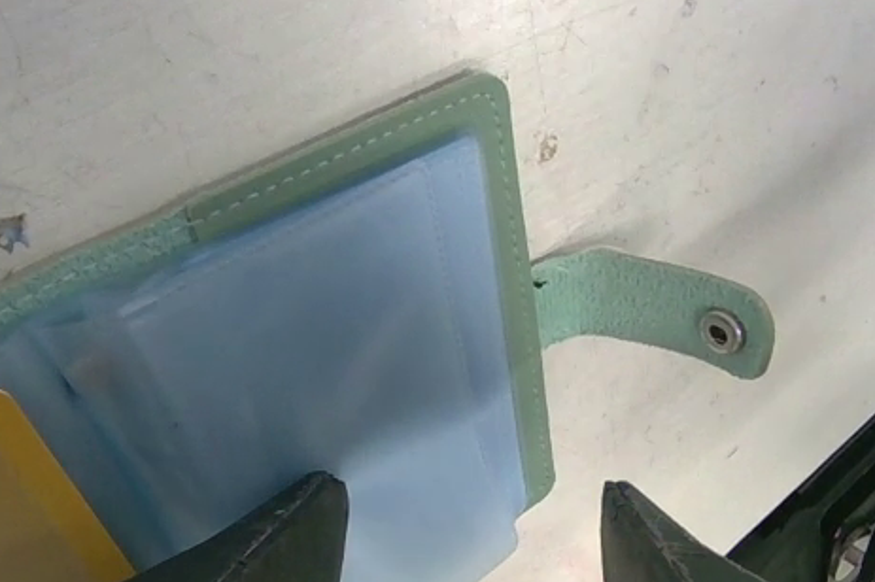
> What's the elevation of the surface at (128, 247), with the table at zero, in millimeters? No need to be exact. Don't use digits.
Zero millimetres
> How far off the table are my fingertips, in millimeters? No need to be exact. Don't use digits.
Twenty-five millimetres
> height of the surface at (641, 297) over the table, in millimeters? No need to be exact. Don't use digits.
Eighteen millimetres
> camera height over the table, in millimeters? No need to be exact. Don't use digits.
One hundred fifteen millimetres
